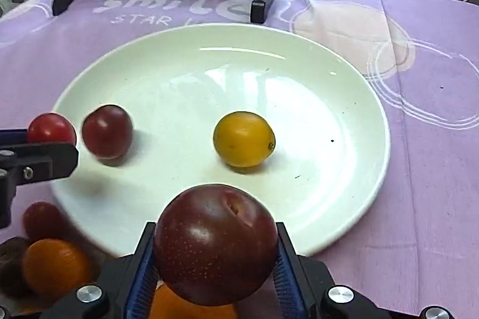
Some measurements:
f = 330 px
Operator: Would you say the large dark maroon speckled plum is wider than 8 centimeters? Write 1 for yes and 0 for no.
Robot: 0
Operator: Tell me how far into the scene the large dark maroon speckled plum sits, measured from the camera. In centimeters, please.
Robot: about 9.3 centimeters
